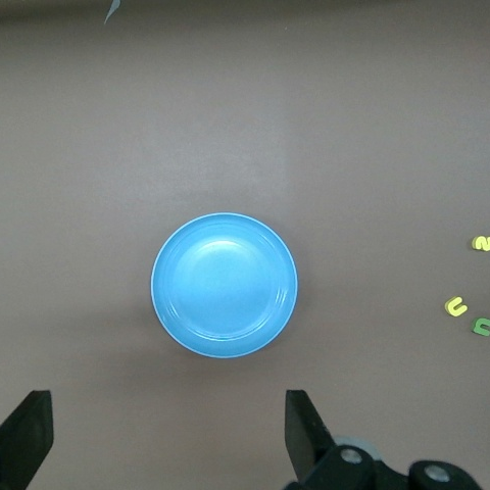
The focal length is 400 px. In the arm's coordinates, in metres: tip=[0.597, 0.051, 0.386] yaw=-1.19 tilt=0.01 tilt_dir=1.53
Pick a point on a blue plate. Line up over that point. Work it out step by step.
Blue plate: pixel (225, 285)
Where the gripper would land: (191, 271)
Offset right in the image: about 0.046 m
Offset up in the image: about -0.020 m
Image right, in the arm's axes = (cos(yaw), sin(yaw)) = (cos(-1.19), sin(-1.19)) = (0.372, -0.928)
Image up, in the arm's axes = (-sin(yaw), cos(yaw)) = (0.928, 0.372)
Move = offset right * image right + offset up * image up = 0.046 * (0.372, -0.928) + (-0.020) * (0.928, 0.372) = (-0.001, -0.050) m
New position = tip + move = (0.597, 0.051) + (-0.001, -0.050) = (0.596, 0.001) m
Distance to move = sqrt((-0.001)^2 + (-0.050)^2) = 0.050 m
Lined up already (within 0.02 m)? 0.050 >= 0.02, so no
